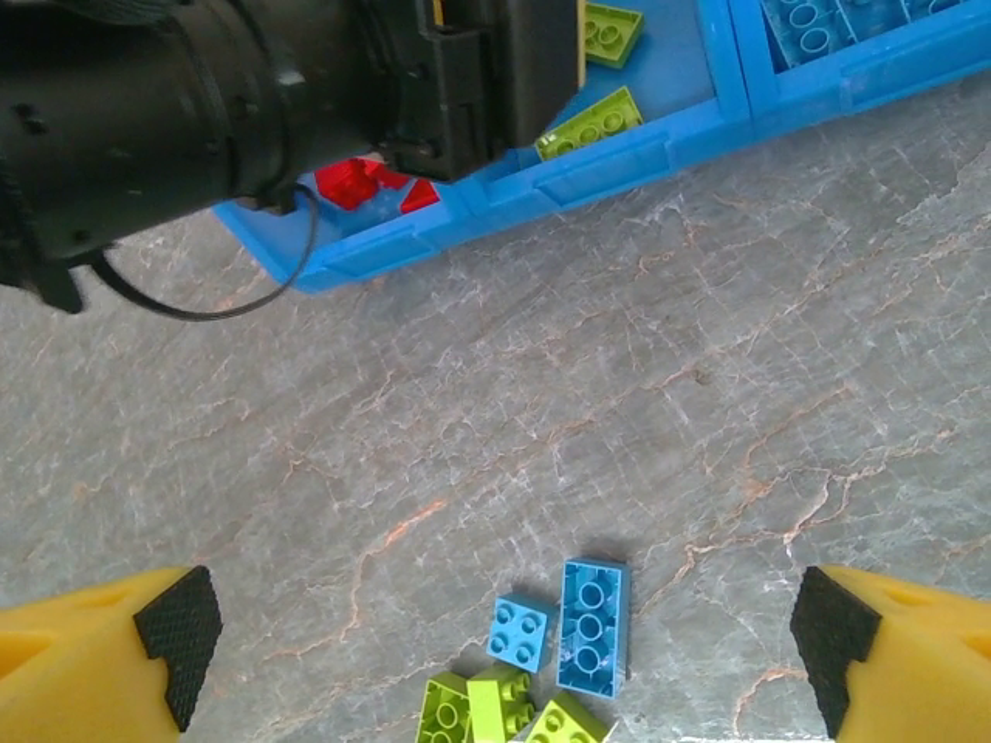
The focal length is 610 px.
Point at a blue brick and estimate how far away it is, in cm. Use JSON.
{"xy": [593, 587], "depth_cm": 32.1}
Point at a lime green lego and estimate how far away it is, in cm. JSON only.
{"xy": [613, 115], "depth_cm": 35.8}
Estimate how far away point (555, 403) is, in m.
0.364
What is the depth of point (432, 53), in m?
0.172
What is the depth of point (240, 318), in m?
0.503
